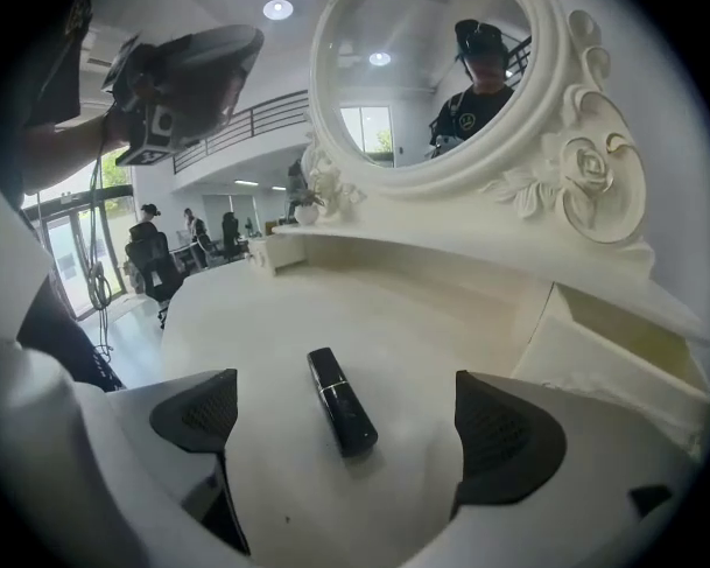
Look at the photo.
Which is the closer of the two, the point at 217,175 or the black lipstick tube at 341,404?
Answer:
The black lipstick tube at 341,404
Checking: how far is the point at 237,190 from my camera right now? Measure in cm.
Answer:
376.6 cm
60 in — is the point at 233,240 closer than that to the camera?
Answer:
No
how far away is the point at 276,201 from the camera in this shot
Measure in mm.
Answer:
4003 mm
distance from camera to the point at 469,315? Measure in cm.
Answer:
19.4 cm
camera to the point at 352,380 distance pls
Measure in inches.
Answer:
5.1 in
